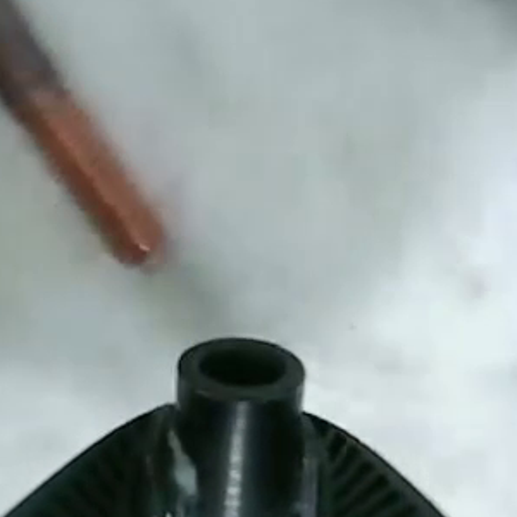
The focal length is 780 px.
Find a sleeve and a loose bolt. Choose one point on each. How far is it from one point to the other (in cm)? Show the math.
Sleeve: pixel (238, 483), depth ≈ 10.8 cm
Loose bolt: pixel (12, 69), depth ≈ 10.4 cm
Difference across the image ≈ 6.4 cm
Depth difference = 10.8 − 10.4 = 0.4 cm
Total distance = √(difference across the image² + depth difference²) = √(6.4² + 0.4²) = 6.4 cm
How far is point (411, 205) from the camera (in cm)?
11.9
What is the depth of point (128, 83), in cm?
11.3
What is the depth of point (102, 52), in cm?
11.2
